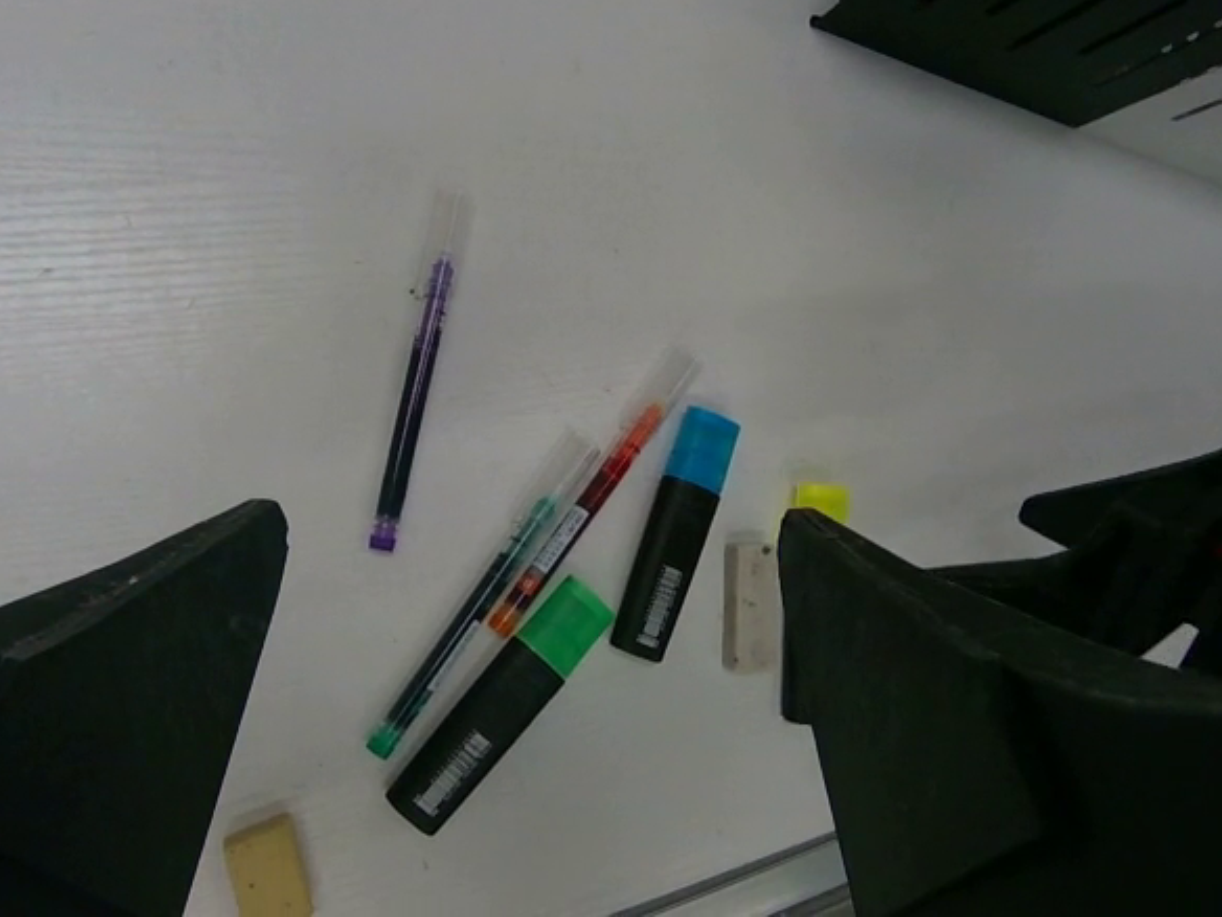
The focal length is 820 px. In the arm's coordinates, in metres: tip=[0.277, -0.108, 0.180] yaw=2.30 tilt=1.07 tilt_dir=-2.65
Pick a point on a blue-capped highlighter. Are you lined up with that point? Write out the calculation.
Blue-capped highlighter: at (683, 509)
Where the gripper would land if lowered vertically: (365, 531)
Error right in the picture ≈ 0.125 m
Error up in the picture ≈ 0.009 m
Picture right, in the arm's axes = (cos(yaw), sin(yaw)) = (cos(2.30), sin(2.30)) = (-0.666, 0.746)
Picture up, in the arm's axes = (-sin(yaw), cos(yaw)) = (-0.746, -0.666)
Move = error right × picture right + error up × picture up = 0.125 × (-0.666, 0.746) + 0.009 × (-0.746, -0.666) = (-0.090, 0.087) m
Goal = tip + move = (0.277, -0.108) + (-0.090, 0.087) = (0.187, -0.021) m
Length of the move = √((-0.090)² + 0.087²) = 0.125 m
Lined up (within 0.02 m)? 0.125 ≥ 0.02, so no
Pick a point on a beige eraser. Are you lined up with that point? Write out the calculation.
Beige eraser: at (264, 863)
Where the gripper would land if lowered vertically: (365, 531)
Error right in the picture ≈ -0.031 m
Error up in the picture ≈ -0.109 m
Picture right, in the arm's axes = (cos(yaw), sin(yaw)) = (cos(2.30), sin(2.30)) = (-0.666, 0.746)
Picture up, in the arm's axes = (-sin(yaw), cos(yaw)) = (-0.746, -0.666)
Move = error right × picture right + error up × picture up = -0.031 × (-0.666, 0.746) + (-0.109) × (-0.746, -0.666) = (0.102, 0.049) m
Goal = tip + move = (0.277, -0.108) + (0.102, 0.049) = (0.379, -0.059) m
Length of the move = √(0.102² + 0.049²) = 0.113 m
Lined up (within 0.02 m)? 0.113 ≥ 0.02, so no
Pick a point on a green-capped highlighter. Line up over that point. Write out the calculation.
Green-capped highlighter: at (534, 664)
Where the gripper would land if lowered vertically: (365, 531)
Error right in the picture ≈ 0.061 m
Error up in the picture ≈ -0.048 m
Picture right, in the arm's axes = (cos(yaw), sin(yaw)) = (cos(2.30), sin(2.30)) = (-0.666, 0.746)
Picture up, in the arm's axes = (-sin(yaw), cos(yaw)) = (-0.746, -0.666)
Move = error right × picture right + error up × picture up = 0.061 × (-0.666, 0.746) + (-0.048) × (-0.746, -0.666) = (-0.005, 0.077) m
Goal = tip + move = (0.277, -0.108) + (-0.005, 0.077) = (0.272, -0.031) m
Length of the move = √((-0.005)² + 0.077²) = 0.077 m
Lined up before the move (within 0.02 m)? 0.077 ≥ 0.02, so no
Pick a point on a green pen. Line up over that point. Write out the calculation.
Green pen: at (572, 461)
Where the gripper would land if lowered vertically: (365, 531)
Error right in the picture ≈ 0.082 m
Error up in the picture ≈ 0.029 m
Picture right, in the arm's axes = (cos(yaw), sin(yaw)) = (cos(2.30), sin(2.30)) = (-0.666, 0.746)
Picture up, in the arm's axes = (-sin(yaw), cos(yaw)) = (-0.746, -0.666)
Move = error right × picture right + error up × picture up = 0.082 × (-0.666, 0.746) + 0.029 × (-0.746, -0.666) = (-0.076, 0.042) m
Goal = tip + move = (0.277, -0.108) + (-0.076, 0.042) = (0.201, -0.066) m
Length of the move = √((-0.076)² + 0.042²) = 0.087 m
Lined up before the move (within 0.02 m)? 0.087 ≥ 0.02, so no
